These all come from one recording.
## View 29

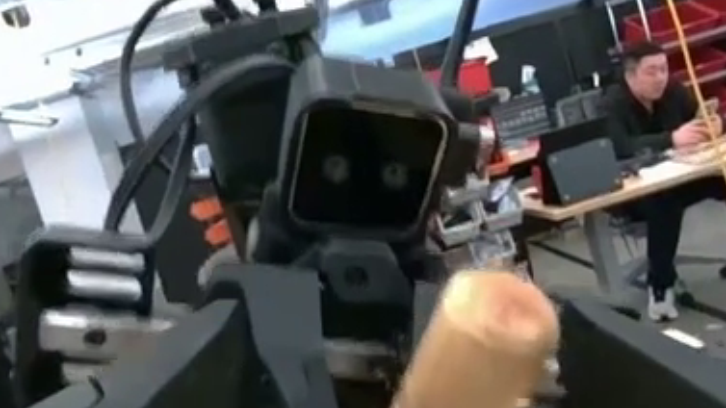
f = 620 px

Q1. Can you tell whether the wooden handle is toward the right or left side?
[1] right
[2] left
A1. 1

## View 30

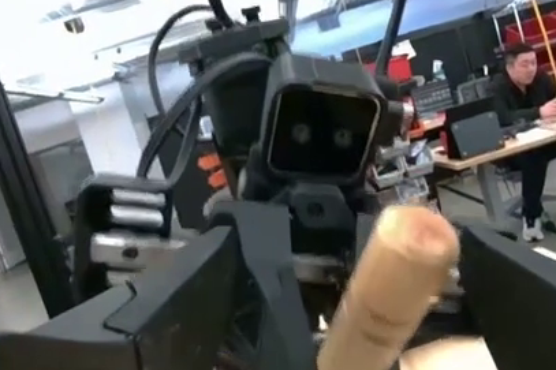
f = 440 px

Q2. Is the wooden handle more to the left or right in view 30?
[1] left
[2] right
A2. 2

